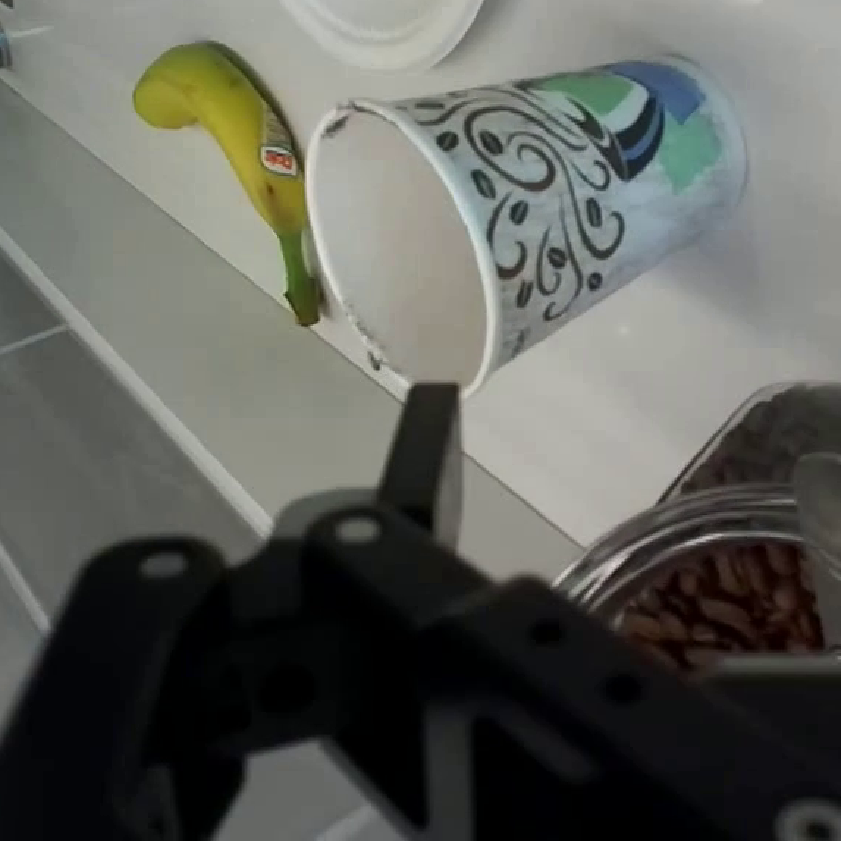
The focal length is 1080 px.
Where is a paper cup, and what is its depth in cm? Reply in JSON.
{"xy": [512, 193], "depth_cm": 26.6}
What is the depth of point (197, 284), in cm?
67.5
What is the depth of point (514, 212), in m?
0.27
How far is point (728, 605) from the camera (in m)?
0.23
